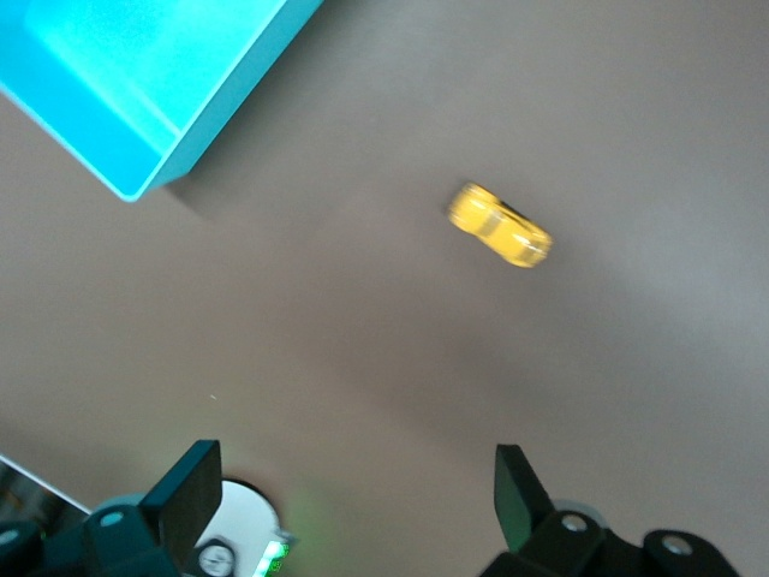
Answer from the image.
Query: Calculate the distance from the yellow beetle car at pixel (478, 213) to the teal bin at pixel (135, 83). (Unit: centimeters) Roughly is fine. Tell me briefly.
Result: About 39cm, straight-line.
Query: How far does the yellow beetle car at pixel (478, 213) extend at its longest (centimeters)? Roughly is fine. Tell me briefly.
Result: Best guess, 12cm.
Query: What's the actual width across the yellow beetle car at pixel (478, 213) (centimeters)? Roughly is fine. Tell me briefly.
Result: 4cm, roughly.
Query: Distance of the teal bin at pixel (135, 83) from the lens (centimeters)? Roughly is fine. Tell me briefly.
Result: Maybe 50cm.
